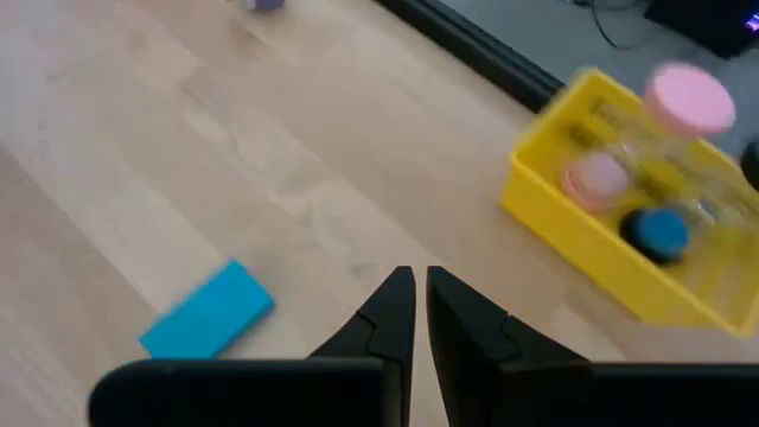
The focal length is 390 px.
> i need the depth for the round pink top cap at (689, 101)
7.9 in
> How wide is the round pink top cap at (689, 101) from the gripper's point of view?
1.8 in
